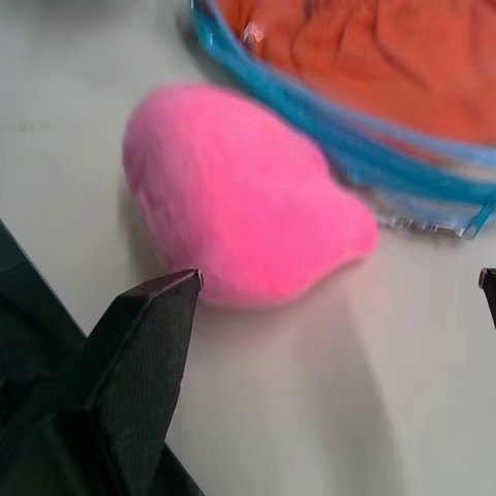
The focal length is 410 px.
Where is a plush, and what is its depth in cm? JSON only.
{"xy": [242, 202], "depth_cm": 11.8}
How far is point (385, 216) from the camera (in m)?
0.182
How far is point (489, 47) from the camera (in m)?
0.252
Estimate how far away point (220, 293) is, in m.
0.118
